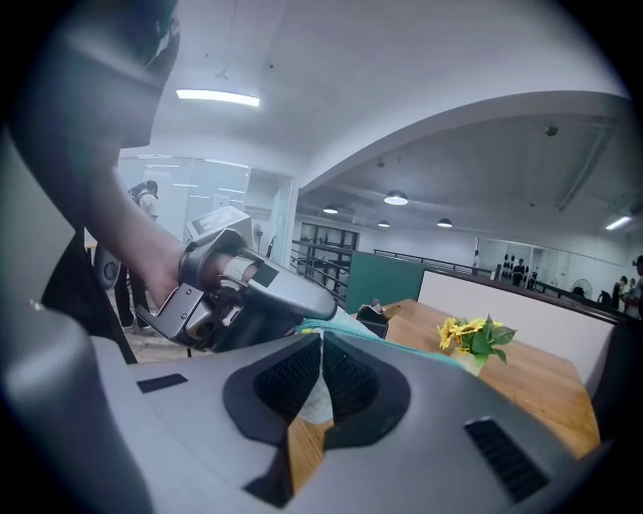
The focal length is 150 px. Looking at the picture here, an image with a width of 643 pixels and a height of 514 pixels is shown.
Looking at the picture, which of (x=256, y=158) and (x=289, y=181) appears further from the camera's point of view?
(x=289, y=181)

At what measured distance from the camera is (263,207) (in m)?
3.460

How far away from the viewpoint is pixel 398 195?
2725 millimetres

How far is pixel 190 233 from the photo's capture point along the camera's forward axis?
13.3 centimetres

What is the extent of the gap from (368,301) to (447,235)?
196.51 inches

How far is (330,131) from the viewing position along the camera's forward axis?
2.130 meters

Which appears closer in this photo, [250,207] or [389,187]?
[250,207]

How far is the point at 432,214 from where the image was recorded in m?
4.309

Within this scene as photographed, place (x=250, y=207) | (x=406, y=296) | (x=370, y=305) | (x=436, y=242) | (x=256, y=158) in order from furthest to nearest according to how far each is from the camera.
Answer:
(x=436, y=242)
(x=250, y=207)
(x=256, y=158)
(x=406, y=296)
(x=370, y=305)

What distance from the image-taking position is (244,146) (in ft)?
7.758

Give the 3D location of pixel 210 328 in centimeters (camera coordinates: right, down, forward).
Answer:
(-9.9, 6.3, 10.9)

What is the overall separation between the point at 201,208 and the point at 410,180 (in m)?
4.811

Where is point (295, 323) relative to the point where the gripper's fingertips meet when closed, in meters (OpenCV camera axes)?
(-0.018, 0.007, 0.024)

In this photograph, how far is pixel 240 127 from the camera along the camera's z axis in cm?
215.0

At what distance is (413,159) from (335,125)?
6.079ft

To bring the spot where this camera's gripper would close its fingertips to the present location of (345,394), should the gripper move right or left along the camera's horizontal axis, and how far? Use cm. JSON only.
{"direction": "right", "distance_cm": 2.1}

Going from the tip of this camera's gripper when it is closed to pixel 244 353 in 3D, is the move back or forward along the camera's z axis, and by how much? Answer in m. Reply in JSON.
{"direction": "back", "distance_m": 0.042}

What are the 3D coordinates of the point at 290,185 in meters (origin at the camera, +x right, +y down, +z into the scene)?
(-0.663, -1.498, 2.936)

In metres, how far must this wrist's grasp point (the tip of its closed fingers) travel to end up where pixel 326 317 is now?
0.020

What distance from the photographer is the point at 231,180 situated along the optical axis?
2.552 m

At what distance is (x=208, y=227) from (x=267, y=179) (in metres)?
3.494

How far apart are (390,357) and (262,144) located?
352.2 centimetres

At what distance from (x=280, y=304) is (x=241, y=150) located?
11.335 feet

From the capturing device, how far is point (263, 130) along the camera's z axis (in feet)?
7.383

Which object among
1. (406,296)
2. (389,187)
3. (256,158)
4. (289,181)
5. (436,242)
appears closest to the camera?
(406,296)

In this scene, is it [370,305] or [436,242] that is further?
[436,242]

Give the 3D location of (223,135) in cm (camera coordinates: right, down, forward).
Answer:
(-191.1, -236.2, 213.8)
